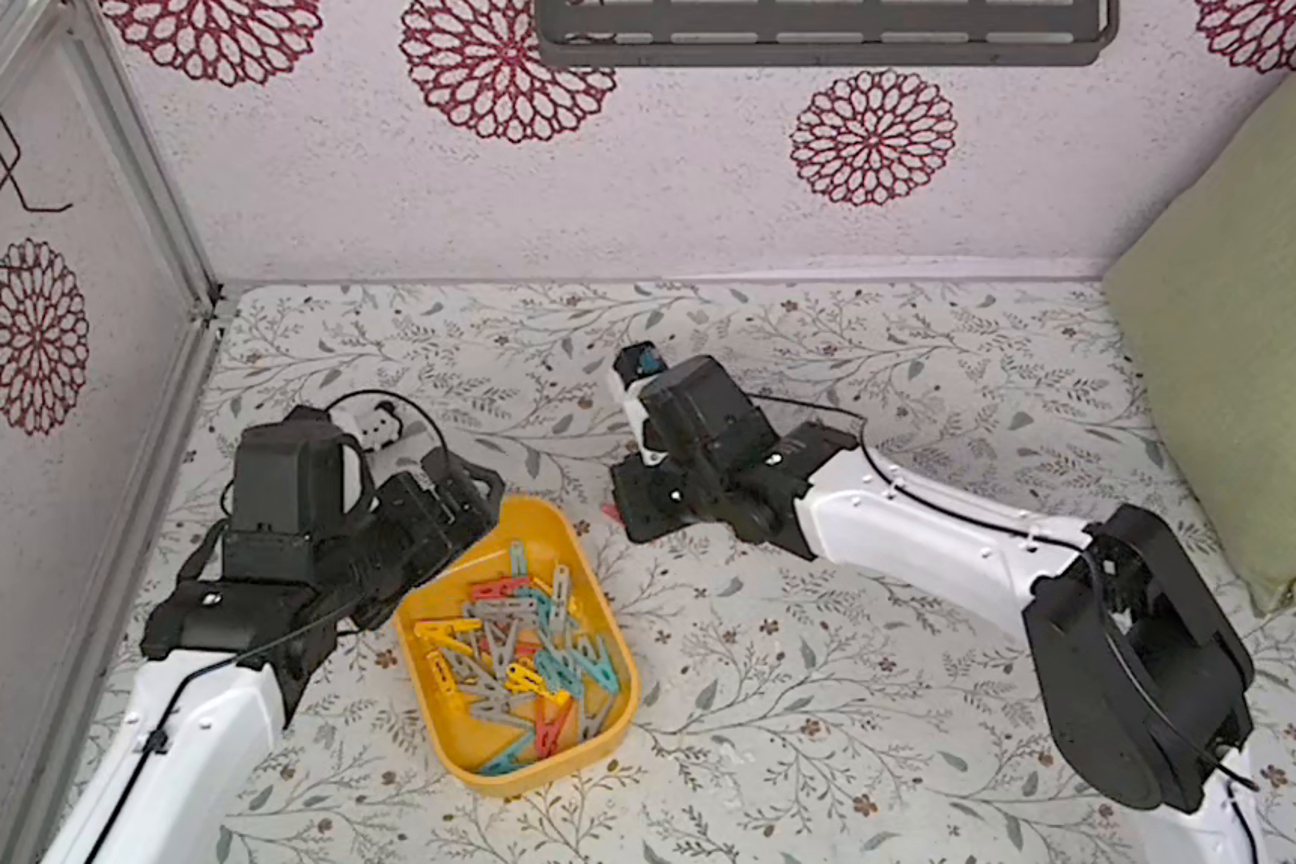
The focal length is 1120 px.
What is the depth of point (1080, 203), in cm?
121.2
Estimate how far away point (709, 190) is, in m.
1.204
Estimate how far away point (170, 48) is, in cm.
105.4
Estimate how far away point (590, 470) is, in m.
1.089
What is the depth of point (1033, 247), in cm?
126.3
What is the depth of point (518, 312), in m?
1.224
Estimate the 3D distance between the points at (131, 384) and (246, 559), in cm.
61.9
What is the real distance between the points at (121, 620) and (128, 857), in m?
0.607
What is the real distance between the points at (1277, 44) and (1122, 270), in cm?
26.2
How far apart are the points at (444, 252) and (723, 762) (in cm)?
64.8
